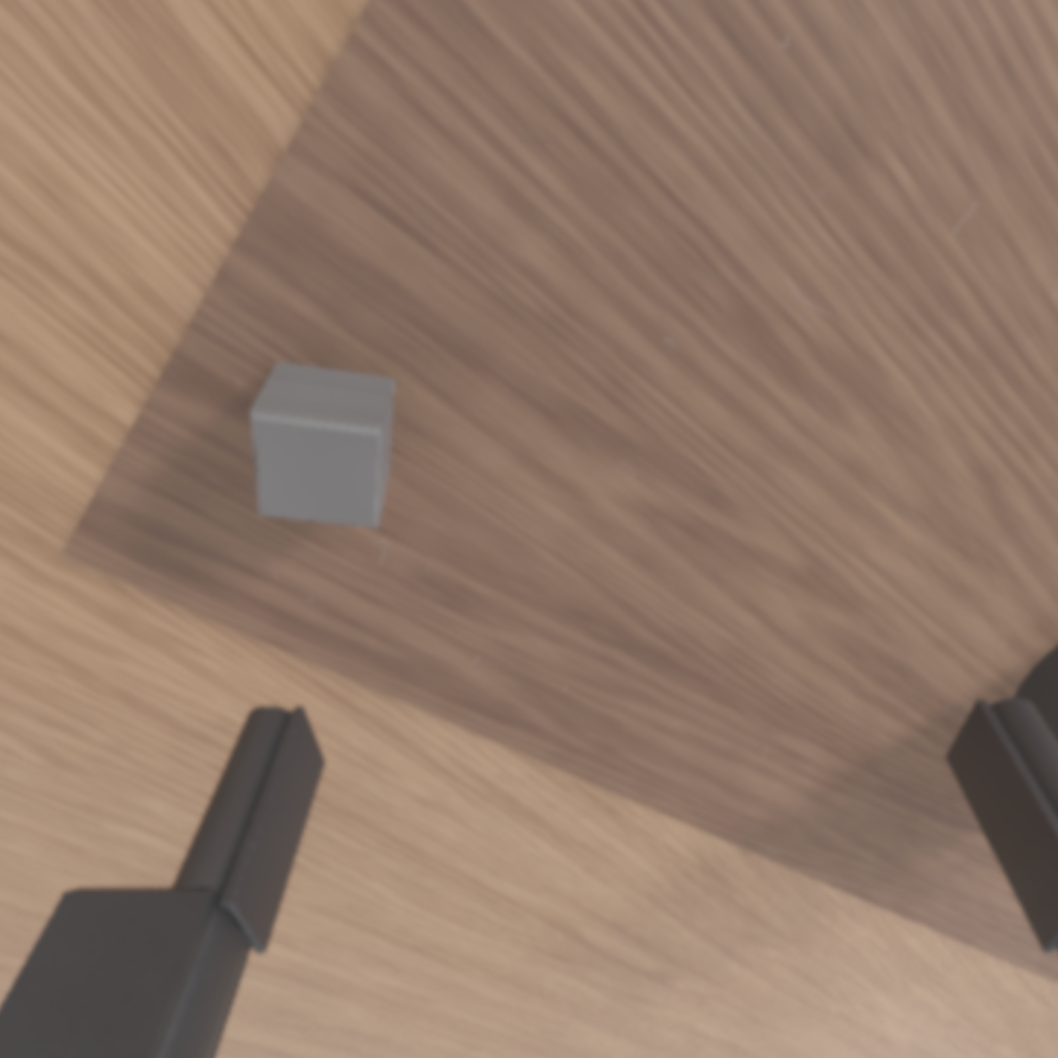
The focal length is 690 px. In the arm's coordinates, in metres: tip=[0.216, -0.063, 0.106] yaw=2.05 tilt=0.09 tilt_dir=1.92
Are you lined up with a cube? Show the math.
Cube: at (322, 445)
Going straight down, the gripper lands at: (582, 471)
Offset right in the image ≈ -0.053 m
Offset up in the image ≈ 0.025 m
Image right, in the arm's axes = (cos(yaw), sin(yaw)) = (cos(2.05), sin(2.05)) = (-0.461, 0.887)
Image up, in the arm's axes = (-sin(yaw), cos(yaw)) = (-0.887, -0.461)
Move = offset right × image right + offset up × image up = -0.053 × (-0.461, 0.887) + 0.025 × (-0.887, -0.461) = (0.002, -0.059) m
Target = tip + move = (0.216, -0.063) + (0.002, -0.059) = (0.218, -0.122) m
Distance to move = √(0.002² + (-0.059)²) = 0.059 m
Lined up (within 0.02 m)? 0.059 ≥ 0.02, so no
